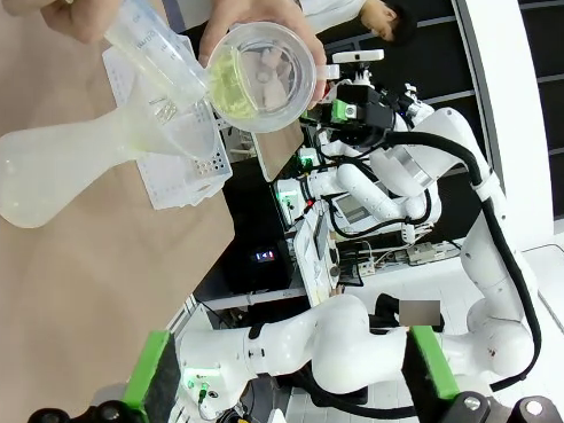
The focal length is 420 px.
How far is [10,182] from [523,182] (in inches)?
189.82

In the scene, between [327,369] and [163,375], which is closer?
[163,375]

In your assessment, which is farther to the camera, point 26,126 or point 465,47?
point 465,47

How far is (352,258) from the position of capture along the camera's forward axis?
4.39 metres

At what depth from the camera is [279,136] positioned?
211.0cm

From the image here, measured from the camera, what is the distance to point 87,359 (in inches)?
16.46

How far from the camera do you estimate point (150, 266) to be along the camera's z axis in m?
0.60

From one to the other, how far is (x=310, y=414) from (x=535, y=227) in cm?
334.4

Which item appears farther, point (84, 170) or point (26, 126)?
point (26, 126)

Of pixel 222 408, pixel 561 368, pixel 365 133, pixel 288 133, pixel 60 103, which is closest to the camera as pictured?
pixel 60 103

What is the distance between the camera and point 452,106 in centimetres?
427.1

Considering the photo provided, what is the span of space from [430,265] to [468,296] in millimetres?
794

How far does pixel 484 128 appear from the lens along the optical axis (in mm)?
4181

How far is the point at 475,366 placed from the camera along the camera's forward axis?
2.286 feet

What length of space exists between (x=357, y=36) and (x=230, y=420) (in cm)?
427.0

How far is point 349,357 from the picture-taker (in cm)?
69.3

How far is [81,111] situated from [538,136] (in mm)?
4656

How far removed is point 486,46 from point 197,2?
117.87 inches

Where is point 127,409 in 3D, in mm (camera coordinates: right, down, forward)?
(-44, 55, 102)

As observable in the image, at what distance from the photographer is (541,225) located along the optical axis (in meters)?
4.22

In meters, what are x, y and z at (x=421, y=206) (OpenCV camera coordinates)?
(0.684, -0.025, 1.964)

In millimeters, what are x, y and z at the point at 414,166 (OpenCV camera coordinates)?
(215, -73, 649)

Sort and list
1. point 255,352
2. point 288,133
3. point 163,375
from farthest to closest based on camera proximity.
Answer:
1. point 288,133
2. point 255,352
3. point 163,375
